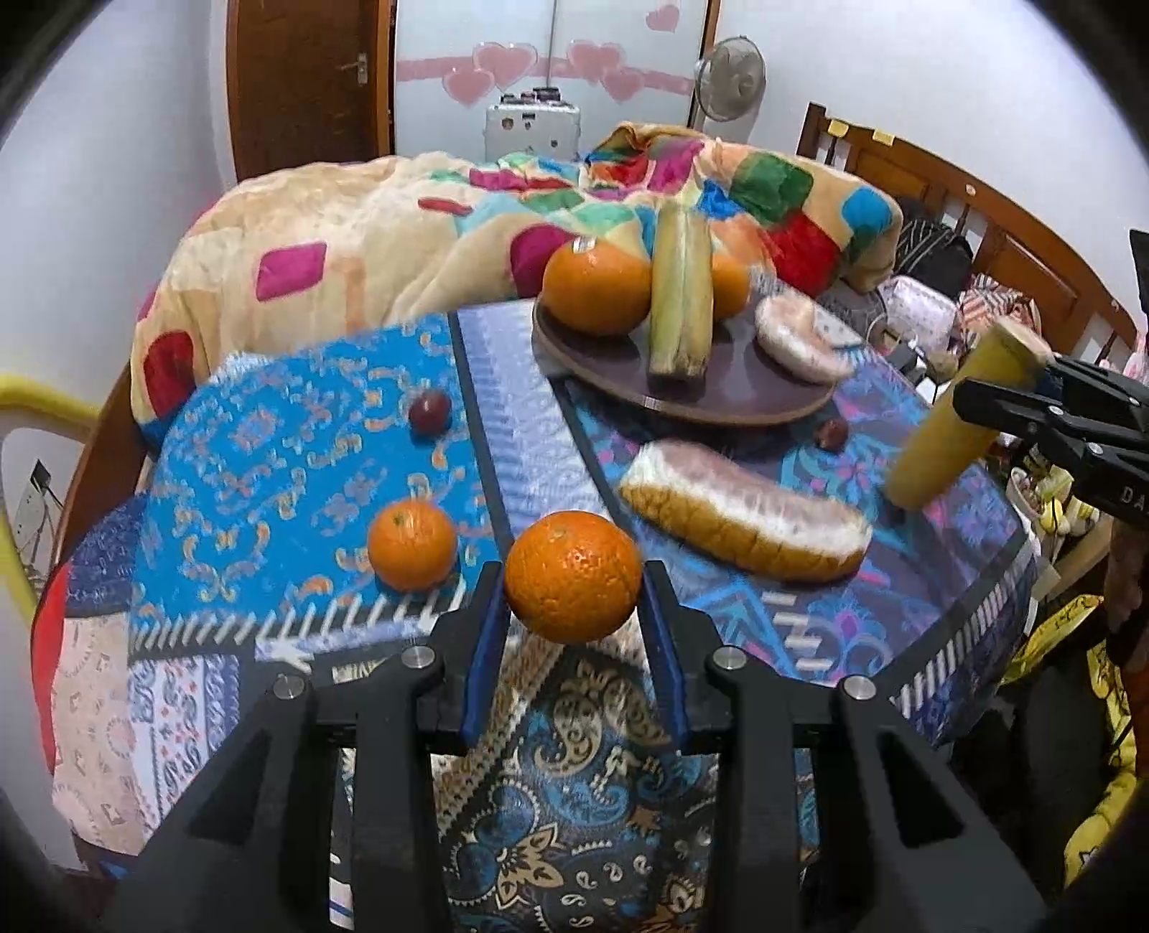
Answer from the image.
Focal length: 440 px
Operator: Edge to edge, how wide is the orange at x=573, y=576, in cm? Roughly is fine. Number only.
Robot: 3
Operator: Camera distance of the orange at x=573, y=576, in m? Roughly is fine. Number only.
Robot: 0.10
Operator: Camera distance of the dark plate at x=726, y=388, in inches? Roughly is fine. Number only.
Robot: 9
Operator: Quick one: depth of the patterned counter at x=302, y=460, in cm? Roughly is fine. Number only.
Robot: 19
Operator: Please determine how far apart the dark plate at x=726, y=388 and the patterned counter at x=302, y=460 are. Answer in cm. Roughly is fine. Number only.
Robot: 23
